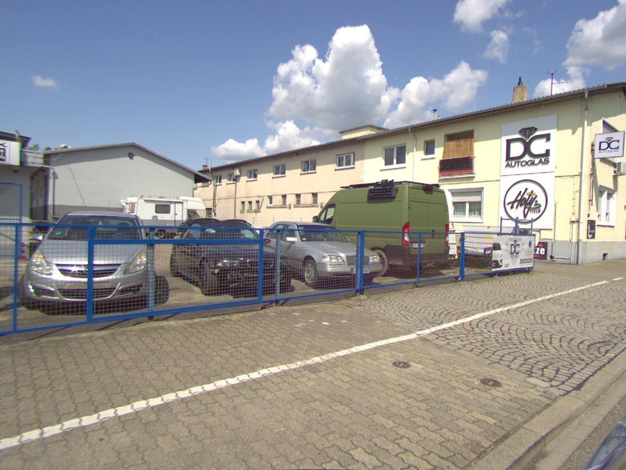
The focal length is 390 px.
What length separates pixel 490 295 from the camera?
26.4 feet

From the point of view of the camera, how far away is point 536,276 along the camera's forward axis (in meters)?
11.7

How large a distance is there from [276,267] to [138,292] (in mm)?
2569

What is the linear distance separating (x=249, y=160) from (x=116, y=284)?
107 ft

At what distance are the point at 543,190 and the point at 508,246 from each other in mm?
7978

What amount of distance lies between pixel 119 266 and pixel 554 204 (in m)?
18.4

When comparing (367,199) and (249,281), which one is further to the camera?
(367,199)

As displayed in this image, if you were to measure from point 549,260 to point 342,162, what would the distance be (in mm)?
17355

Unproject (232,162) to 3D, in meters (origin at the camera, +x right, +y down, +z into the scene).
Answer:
(-8.25, -7.14, 39.81)

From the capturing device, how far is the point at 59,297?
5282 mm

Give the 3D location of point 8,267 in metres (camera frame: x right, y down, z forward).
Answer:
(-3.13, 0.32, 4.05)

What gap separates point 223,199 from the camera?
140 ft

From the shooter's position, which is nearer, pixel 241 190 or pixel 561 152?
pixel 561 152

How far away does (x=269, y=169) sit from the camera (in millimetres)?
35701

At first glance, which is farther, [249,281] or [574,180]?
[574,180]

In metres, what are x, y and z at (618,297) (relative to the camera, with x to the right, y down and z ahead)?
(6.68, 1.32, 8.39)

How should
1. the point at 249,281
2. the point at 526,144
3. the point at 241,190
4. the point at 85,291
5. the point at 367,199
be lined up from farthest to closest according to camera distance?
the point at 241,190 → the point at 526,144 → the point at 367,199 → the point at 249,281 → the point at 85,291

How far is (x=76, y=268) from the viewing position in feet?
15.0

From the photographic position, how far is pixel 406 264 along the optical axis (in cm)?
1025

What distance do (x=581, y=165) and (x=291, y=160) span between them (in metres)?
21.5

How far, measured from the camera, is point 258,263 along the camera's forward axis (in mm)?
6959

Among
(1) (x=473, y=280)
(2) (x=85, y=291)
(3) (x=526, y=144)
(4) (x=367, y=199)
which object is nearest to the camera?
(2) (x=85, y=291)

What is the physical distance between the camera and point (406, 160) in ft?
78.1
